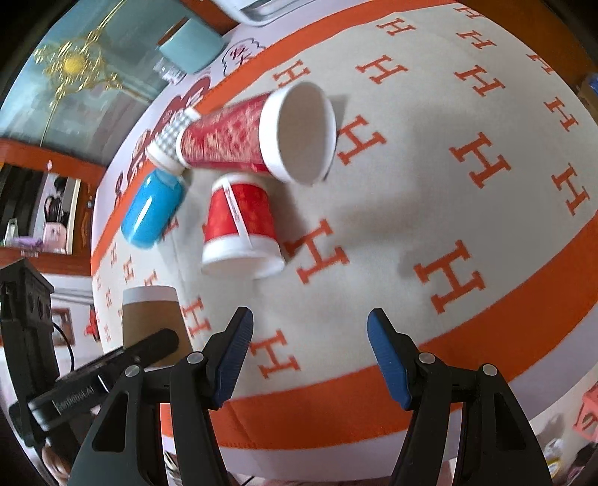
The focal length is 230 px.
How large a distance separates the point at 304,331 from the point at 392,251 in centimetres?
10.4

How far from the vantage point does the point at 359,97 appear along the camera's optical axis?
7.79 inches

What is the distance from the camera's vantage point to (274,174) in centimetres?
16.5

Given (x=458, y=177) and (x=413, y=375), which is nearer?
(x=413, y=375)

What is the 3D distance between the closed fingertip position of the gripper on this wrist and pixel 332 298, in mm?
68

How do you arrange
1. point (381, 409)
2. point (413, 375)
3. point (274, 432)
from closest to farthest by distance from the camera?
point (413, 375) → point (381, 409) → point (274, 432)

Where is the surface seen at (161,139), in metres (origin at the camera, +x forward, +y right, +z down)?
(0.234, -0.199, -0.159)

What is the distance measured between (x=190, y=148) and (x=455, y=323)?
0.983 feet

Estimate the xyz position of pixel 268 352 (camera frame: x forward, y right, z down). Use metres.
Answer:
(0.214, -0.040, 0.096)

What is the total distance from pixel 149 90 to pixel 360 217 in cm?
77.0

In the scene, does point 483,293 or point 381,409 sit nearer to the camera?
point 483,293

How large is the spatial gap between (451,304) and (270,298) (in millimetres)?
163

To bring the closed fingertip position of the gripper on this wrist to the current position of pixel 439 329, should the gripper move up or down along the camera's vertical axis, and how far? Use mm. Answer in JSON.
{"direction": "down", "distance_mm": 22}

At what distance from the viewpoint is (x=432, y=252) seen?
0.164 metres

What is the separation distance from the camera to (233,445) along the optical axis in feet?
0.740

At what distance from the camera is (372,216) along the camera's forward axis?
0.610 ft

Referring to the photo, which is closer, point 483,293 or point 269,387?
point 483,293

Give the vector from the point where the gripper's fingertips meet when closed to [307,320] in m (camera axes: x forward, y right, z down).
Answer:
(0.072, -0.002, 0.021)

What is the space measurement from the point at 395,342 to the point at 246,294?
179mm

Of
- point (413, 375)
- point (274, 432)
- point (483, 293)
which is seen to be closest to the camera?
point (413, 375)

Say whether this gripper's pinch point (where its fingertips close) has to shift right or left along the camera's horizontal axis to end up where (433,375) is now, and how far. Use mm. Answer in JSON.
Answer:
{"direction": "right", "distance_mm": 40}

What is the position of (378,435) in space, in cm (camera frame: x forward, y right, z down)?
(16.2, 6.6, 17.0)

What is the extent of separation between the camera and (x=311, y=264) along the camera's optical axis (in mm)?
204

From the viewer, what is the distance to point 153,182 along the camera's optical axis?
243 mm

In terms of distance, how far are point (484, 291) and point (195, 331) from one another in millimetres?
316

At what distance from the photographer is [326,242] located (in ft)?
0.657

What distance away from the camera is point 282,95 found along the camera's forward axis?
128 millimetres
